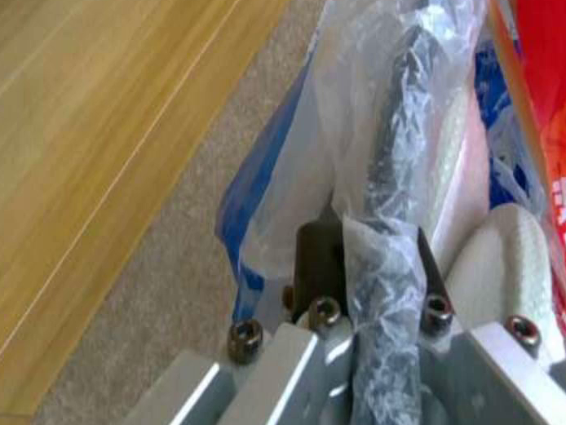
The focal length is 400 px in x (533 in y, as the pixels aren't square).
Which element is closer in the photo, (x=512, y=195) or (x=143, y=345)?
(x=512, y=195)

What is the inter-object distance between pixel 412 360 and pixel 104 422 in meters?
0.336

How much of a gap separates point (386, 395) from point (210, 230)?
337 mm

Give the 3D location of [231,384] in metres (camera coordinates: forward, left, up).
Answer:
(0.088, 0.011, -0.028)

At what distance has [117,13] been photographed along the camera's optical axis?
1.290ft

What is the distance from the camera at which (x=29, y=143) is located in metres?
0.344

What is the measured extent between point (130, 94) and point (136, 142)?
0.039 metres

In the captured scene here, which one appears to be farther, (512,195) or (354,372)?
(512,195)

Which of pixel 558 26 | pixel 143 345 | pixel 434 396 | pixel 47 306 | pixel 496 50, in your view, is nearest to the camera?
pixel 434 396

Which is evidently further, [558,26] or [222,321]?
[222,321]

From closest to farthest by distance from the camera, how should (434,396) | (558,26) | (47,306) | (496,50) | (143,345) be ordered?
(434,396)
(558,26)
(496,50)
(47,306)
(143,345)

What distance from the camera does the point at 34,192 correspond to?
0.330 meters

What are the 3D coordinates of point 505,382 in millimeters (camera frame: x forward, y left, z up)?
(73, -43, -25)

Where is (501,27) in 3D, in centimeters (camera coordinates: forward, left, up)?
(13.1, -7.5, 4.8)

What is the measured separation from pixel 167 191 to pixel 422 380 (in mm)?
360

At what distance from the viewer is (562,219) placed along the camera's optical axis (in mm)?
131

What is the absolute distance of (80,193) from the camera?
13.05 inches

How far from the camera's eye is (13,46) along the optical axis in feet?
1.227

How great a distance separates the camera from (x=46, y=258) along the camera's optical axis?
0.313 meters

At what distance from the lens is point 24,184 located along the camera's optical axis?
0.331 m

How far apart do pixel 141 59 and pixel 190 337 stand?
0.646ft

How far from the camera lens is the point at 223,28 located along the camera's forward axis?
401mm

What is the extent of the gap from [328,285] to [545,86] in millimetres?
88
